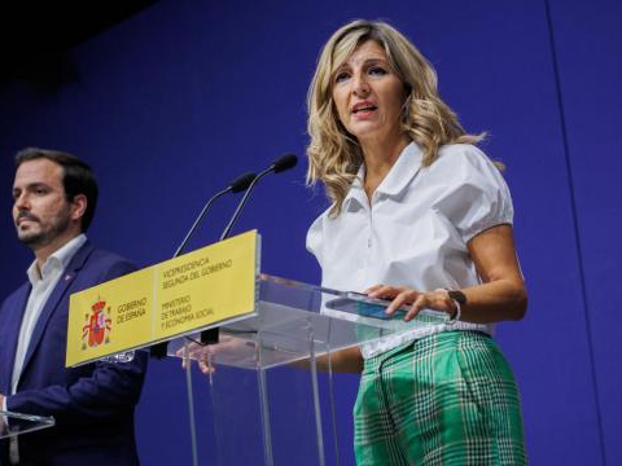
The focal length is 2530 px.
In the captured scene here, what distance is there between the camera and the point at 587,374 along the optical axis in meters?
7.90

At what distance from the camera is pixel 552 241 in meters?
8.18

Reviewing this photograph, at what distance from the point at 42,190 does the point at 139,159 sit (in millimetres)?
3925

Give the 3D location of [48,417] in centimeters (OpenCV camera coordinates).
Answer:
(-60, 42, 577)

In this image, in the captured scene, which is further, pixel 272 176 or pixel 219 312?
pixel 272 176

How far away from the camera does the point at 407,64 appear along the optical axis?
4945 millimetres

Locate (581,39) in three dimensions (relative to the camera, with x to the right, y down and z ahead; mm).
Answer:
(874, -627, 8209)

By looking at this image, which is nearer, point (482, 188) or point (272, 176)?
point (482, 188)

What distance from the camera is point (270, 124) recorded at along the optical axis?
10452mm

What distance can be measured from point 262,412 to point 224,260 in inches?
12.6

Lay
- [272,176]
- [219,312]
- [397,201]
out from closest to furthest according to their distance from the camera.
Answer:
[219,312], [397,201], [272,176]

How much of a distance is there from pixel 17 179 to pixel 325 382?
153 inches

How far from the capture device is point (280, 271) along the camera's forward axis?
33.2ft

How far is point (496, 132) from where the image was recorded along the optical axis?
28.4 feet

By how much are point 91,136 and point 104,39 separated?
19.0 inches

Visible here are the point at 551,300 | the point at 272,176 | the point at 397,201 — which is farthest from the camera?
the point at 272,176

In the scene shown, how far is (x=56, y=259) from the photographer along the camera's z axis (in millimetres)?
7420

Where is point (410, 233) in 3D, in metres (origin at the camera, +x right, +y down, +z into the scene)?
(0.18, 0.00, 4.52)

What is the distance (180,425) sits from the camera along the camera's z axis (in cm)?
1090

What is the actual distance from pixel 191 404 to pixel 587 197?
392 centimetres

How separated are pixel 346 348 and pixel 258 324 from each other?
618 millimetres

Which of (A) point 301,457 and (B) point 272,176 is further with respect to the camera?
(B) point 272,176

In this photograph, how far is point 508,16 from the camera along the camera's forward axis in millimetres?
8682
